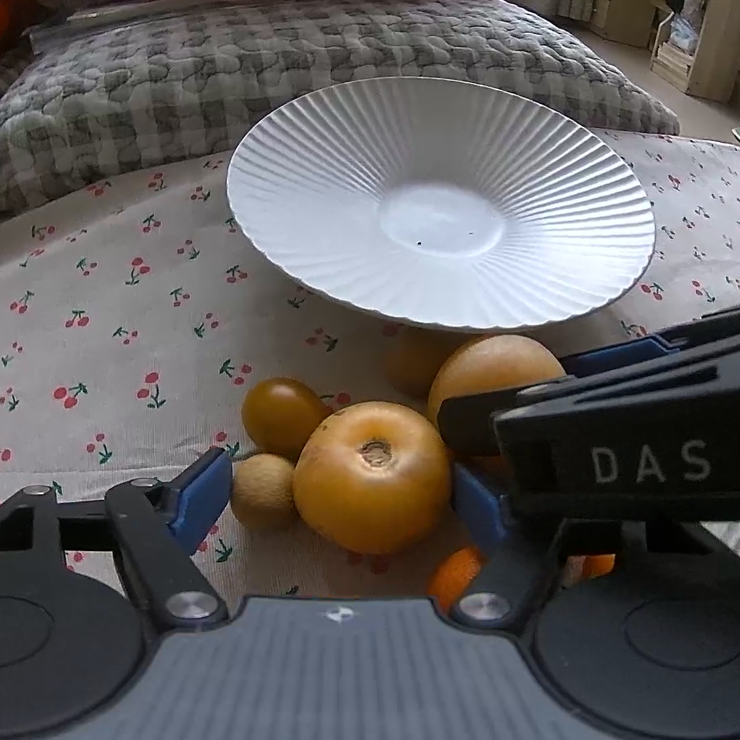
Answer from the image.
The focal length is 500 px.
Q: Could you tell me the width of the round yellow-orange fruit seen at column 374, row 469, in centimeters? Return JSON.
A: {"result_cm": 4.7}
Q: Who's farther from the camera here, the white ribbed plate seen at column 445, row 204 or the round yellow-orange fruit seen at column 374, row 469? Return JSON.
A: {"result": "white ribbed plate"}
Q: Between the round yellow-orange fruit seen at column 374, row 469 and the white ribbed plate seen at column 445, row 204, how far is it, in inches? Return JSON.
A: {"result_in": 6.8}
